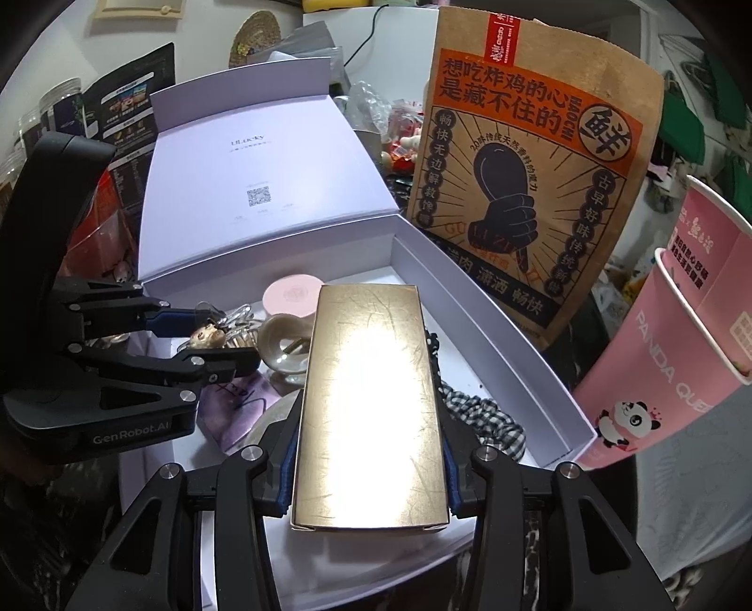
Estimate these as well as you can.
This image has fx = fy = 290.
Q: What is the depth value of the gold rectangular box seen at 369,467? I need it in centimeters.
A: 7.7
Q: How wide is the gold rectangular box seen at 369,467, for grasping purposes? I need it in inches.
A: 1.7
